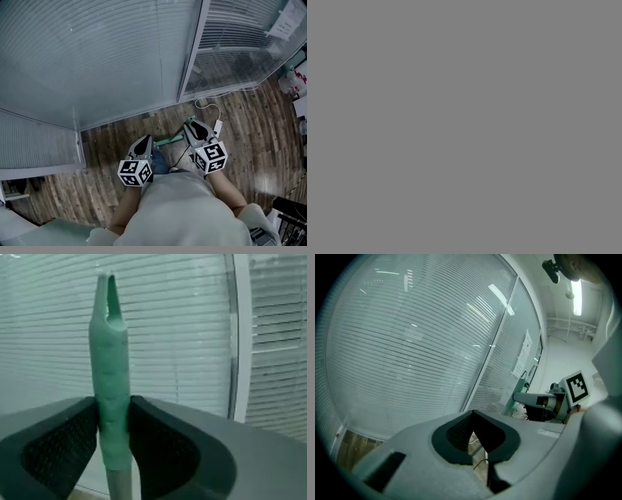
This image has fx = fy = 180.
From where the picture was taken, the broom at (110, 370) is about 101 millimeters away.
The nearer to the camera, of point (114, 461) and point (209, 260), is point (114, 461).
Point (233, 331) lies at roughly 457 millimeters from the camera.
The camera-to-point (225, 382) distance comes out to 536 millimeters.
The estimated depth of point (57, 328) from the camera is 529 millimeters.
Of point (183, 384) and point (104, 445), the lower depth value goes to point (104, 445).
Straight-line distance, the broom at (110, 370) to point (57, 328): 537 millimeters.
